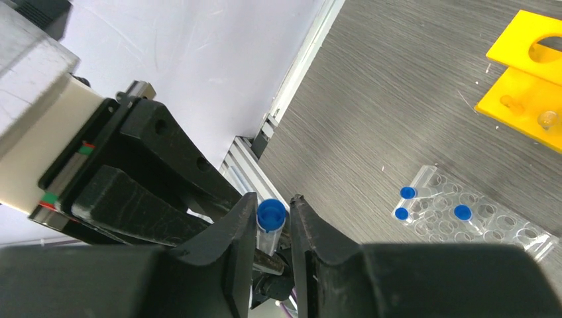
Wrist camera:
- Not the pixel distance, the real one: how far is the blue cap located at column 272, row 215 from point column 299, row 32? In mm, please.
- 501mm
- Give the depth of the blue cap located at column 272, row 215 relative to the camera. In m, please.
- 0.128m
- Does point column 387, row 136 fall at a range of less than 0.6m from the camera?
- yes
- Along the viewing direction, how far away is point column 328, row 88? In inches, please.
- 18.7in
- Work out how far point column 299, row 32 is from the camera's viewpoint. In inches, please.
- 21.5in
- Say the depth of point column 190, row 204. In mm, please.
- 173mm
